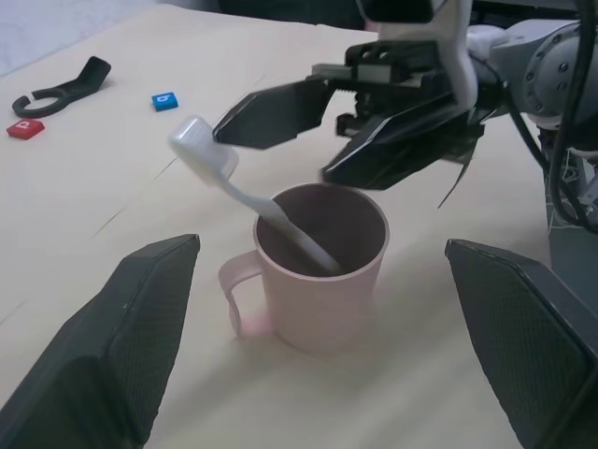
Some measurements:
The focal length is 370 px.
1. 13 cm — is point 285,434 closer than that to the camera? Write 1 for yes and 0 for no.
0
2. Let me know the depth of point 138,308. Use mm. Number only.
66
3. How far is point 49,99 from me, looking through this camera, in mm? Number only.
543
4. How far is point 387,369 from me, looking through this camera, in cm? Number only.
24.7
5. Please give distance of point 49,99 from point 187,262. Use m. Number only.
0.602
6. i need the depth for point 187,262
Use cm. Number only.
9.2
